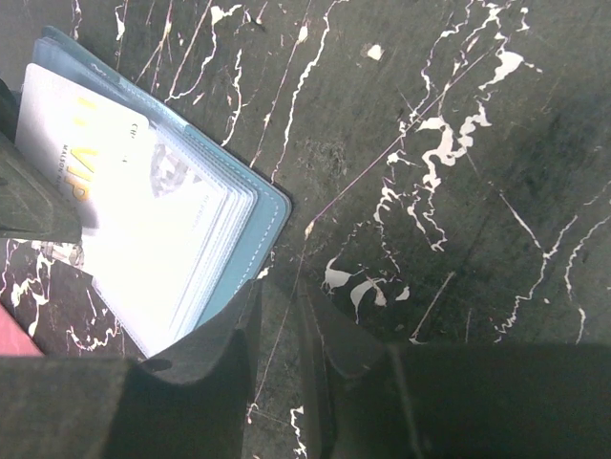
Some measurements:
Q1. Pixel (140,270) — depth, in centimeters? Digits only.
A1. 17.9

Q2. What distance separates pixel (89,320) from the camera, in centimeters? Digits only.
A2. 23.7

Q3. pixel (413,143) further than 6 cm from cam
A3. Yes.

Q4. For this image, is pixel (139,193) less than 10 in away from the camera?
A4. Yes.

